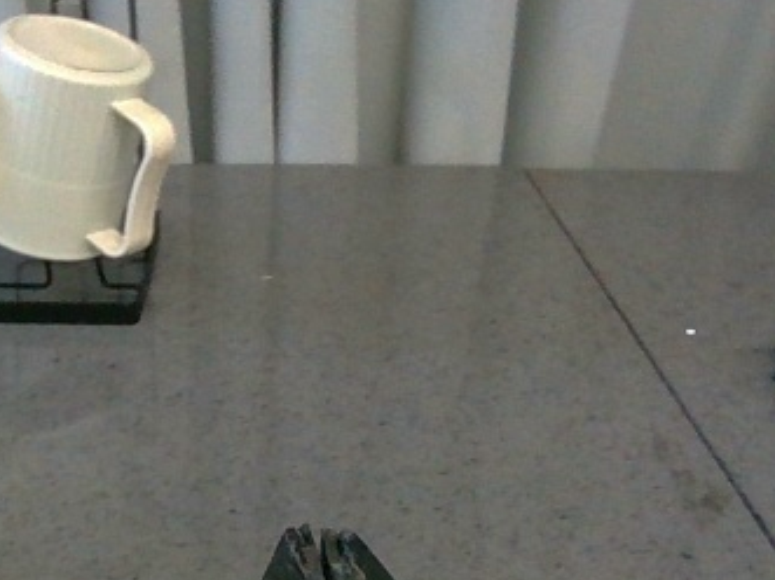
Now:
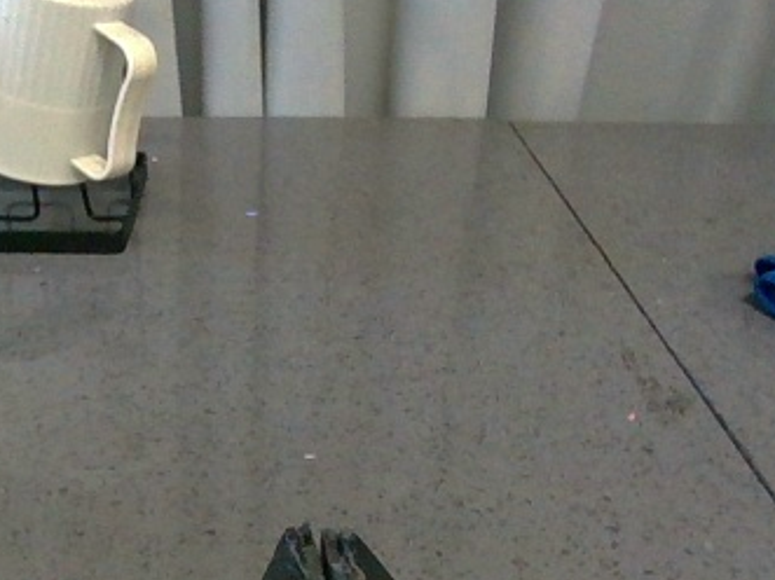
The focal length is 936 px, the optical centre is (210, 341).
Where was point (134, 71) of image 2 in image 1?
[153, 150]
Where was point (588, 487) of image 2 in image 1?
out of view
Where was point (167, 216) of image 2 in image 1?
[181, 279]
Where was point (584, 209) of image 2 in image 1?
[606, 270]
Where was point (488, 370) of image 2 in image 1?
[517, 462]
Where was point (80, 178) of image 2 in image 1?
[95, 253]
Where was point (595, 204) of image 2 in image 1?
[618, 265]
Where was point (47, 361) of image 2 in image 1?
[65, 452]
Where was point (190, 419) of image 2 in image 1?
[214, 521]
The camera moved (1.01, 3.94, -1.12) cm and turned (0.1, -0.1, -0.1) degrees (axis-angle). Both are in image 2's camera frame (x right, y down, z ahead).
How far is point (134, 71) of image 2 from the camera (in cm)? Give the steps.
In image 1: (153, 150)
Lens distortion: small
With the camera's turn undone = (153, 150) rotated by (-0.1, 0.1, 0.1) degrees = (155, 152)
Disparity in y = 152 − 71 = 81 px
Pixels from centre = 152 − 341 = -189 px
Depth = (focal length × move down − pixels from centre × move ahead) / disparity = (936 × 3.94 − (-189) × (-1.12)) / 81 = (3687.84 − 211.68) / 81 = 3476.16 / 81 = 42.9 cm
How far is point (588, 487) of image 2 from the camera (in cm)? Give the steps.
In image 1: out of view, so can't triangulate
Estimated depth ≈ 33.8 cm
